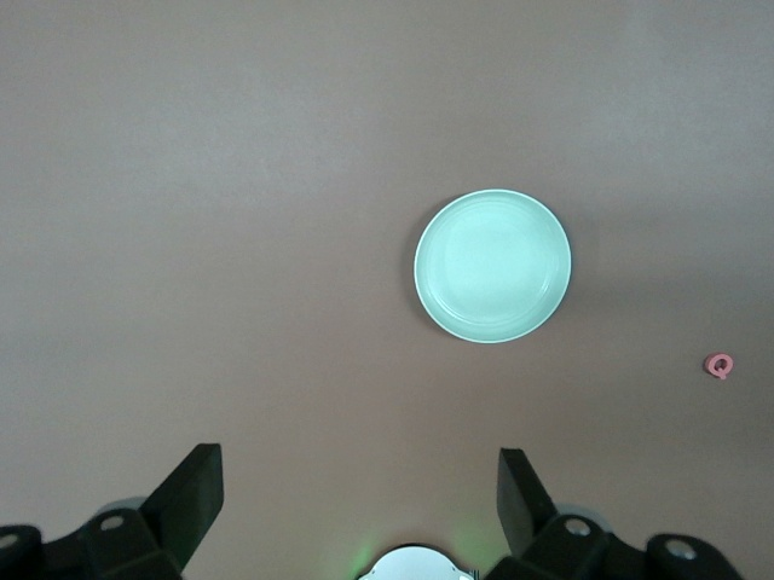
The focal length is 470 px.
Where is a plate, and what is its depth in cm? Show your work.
Location: (492, 262)
Edges: (415, 266), (570, 266)
Size in pixels = 570 - 415 = 155 px
True size ≈ 19.8 cm
Depth = focal length × true size / size in pixels = 470 × 19.8 / 155 = 60.0 cm
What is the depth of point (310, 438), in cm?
68.6
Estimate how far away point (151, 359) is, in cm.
66.1
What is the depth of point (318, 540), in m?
0.728
